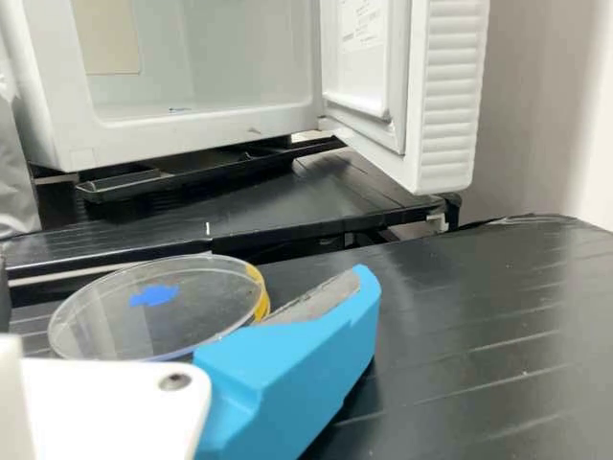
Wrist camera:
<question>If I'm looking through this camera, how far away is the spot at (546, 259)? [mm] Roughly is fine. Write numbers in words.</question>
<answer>Two hundred twenty-two millimetres</answer>
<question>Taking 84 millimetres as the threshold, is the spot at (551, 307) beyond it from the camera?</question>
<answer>Yes</answer>
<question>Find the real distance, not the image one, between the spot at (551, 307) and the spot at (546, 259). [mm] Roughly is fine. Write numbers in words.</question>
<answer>Forty-nine millimetres</answer>
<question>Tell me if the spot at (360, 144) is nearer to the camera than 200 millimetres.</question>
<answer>No</answer>
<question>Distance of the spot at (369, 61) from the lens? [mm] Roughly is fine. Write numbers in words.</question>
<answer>Three hundred fifteen millimetres</answer>
